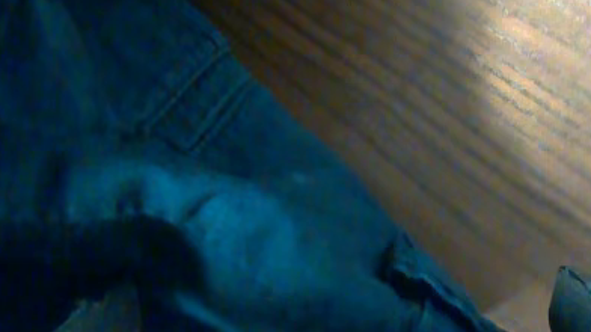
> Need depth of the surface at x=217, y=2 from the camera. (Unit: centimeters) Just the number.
18.0
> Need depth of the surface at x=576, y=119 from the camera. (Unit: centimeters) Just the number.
14.5
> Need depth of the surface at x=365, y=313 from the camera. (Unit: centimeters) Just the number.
13.9
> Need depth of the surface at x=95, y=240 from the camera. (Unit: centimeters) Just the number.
15.9
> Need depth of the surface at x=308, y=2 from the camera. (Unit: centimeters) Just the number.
17.2
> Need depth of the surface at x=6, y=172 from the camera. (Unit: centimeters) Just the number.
17.3
